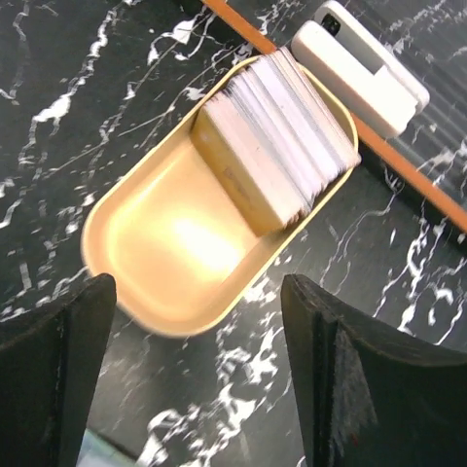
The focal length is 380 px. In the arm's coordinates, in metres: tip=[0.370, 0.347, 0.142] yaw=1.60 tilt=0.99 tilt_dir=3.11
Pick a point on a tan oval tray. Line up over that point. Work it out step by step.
Tan oval tray: at (182, 253)
Where the gripper would land: (187, 279)
Gap right in the image ~ -0.003 m
Gap up in the image ~ 0.018 m
Image right, in the arm's axes = (cos(yaw), sin(yaw)) = (cos(1.60), sin(1.60)) = (-0.029, 1.000)
Image up, in the arm's axes = (-sin(yaw), cos(yaw)) = (-1.000, -0.029)
Move = gap right * image right + gap up * image up = -0.003 * (-0.029, 1.000) + 0.018 * (-1.000, -0.029) = (-0.018, -0.004) m
New position = tip + move = (0.370, 0.347) + (-0.018, -0.004) = (0.352, 0.343) m
Length of the move = sqrt((-0.018)**2 + (-0.004)**2) = 0.018 m
Lined up already (within 0.02 m)? 0.018 < 0.02, so yes
